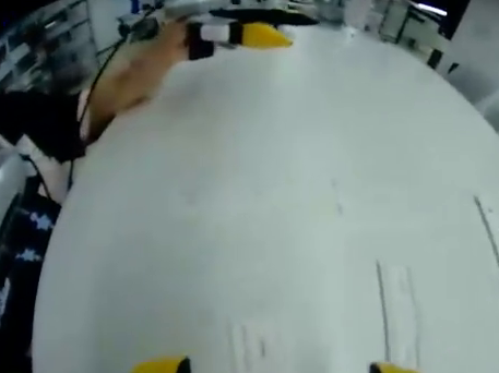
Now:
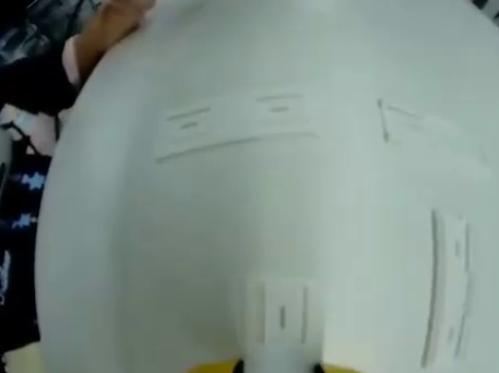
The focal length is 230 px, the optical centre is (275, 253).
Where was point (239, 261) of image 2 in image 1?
[229, 305]
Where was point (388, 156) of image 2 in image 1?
[339, 224]
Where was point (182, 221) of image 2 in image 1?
[184, 274]
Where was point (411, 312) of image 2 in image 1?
[368, 338]
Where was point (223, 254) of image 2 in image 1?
[216, 300]
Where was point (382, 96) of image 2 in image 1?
[335, 177]
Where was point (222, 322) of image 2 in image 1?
[215, 353]
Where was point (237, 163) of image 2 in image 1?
[227, 232]
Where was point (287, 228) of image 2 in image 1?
[265, 280]
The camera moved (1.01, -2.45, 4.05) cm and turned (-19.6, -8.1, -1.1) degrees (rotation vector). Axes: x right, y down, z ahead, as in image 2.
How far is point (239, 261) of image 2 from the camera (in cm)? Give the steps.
In image 1: (229, 305)
Lens distortion: small
Corrected for the turn = (229, 305) rotated by (19.6, 8.1, 1.1) degrees = (263, 224)
Parallax in y = 224 - 261 = -37 px
Pixels from centre = 224 - 253 = -29 px
Depth = (focal length * move down - pixels from centre * move ahead) / parallax = (230 * (-2.45) - (-29) * 4.05) / (-37) = (-563.5 - (-117.45)) / (-37) = -446.05 / (-37) = 12.1 cm
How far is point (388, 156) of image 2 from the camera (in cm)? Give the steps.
In image 1: (339, 224)
Lens distortion: too large to triangulate
Depth by eye ≈ 12.6 cm
